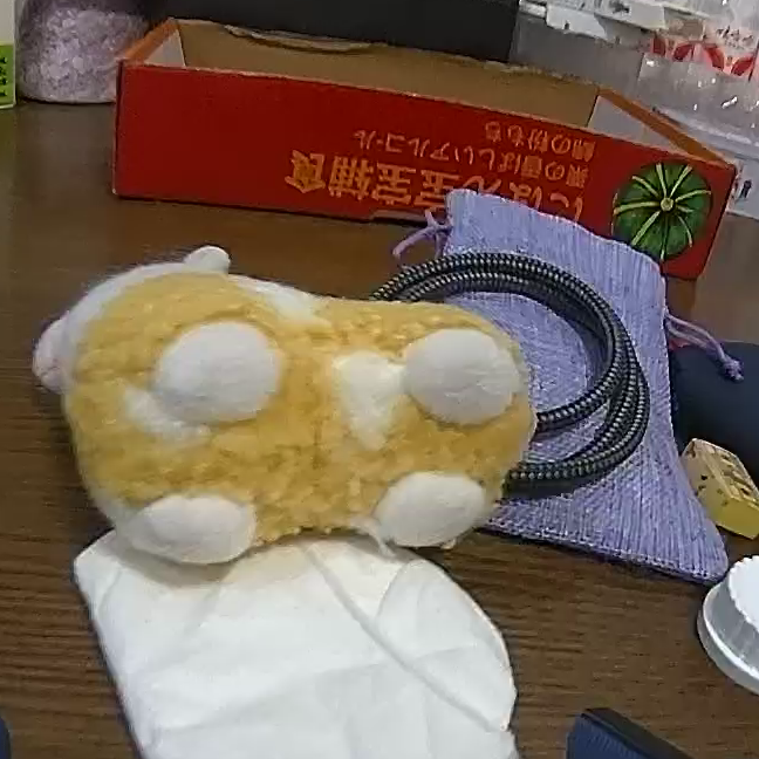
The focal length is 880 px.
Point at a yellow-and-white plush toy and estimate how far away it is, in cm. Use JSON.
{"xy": [238, 415], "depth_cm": 16.6}
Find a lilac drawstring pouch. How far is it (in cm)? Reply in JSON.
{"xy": [642, 515], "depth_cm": 22.8}
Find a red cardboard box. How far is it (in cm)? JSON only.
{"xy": [225, 118], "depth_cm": 39.4}
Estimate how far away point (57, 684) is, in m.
0.18
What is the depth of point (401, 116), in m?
0.39
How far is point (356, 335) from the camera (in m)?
0.18
